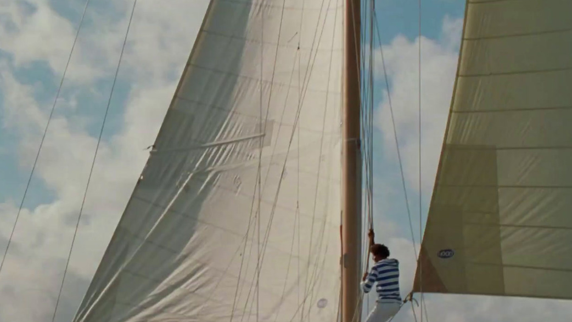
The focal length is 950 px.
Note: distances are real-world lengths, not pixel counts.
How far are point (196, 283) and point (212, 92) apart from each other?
8.60ft

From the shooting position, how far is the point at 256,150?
12.0m

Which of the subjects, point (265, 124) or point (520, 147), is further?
point (265, 124)

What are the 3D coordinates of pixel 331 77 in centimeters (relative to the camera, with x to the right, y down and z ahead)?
(57, -105, 1187)

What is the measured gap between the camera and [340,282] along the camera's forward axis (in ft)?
35.0

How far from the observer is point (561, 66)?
10287 millimetres

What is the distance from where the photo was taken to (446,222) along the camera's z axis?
10.3 meters

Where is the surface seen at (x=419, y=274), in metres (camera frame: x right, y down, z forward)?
(1.44, 1.23, 10.20)

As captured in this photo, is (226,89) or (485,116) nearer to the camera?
(485,116)

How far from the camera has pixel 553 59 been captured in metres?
10.4

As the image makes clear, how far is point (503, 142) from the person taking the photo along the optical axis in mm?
10291

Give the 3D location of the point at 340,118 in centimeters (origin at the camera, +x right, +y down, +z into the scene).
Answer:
(67, -52, 1158)

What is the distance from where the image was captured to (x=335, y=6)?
40.1 ft

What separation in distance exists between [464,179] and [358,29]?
7.82 ft

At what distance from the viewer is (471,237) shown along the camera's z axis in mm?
10139

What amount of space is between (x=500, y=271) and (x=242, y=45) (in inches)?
190

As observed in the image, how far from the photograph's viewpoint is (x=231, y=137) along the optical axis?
40.3ft

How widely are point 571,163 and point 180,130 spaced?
521cm

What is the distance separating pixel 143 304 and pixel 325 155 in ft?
9.45

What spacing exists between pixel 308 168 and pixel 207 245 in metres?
1.58
